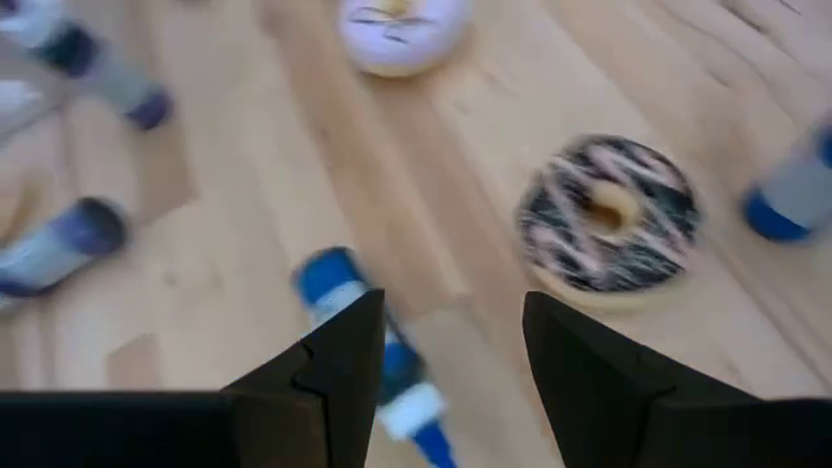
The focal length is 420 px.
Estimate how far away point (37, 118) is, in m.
0.36
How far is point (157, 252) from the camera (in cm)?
28.1
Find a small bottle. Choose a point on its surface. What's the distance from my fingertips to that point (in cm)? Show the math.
Where the fingertips would meet: at (456, 308), depth ≈ 10.9 cm
Small bottle: at (35, 25), depth ≈ 24.2 cm
Ahead = object depth - fingertip depth = 24.2 - 10.9 = 13.3 cm
Right of the fingertips ≈ -23.0 cm
Down from the fingertips ≈ -14.1 cm
Straight-line distance = √(ahead² + right² + down²) = √(13.3² + (-23.0)² + (-14.1)²) = 30.1 cm
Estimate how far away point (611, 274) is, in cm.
18.1
